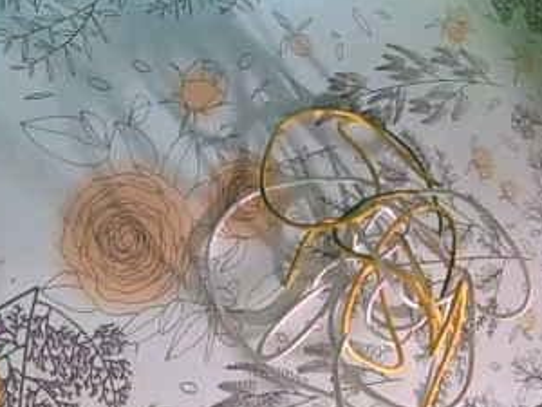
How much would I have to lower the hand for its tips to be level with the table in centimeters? 12.2cm
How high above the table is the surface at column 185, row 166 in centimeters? 0.0cm
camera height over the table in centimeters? 20.2cm
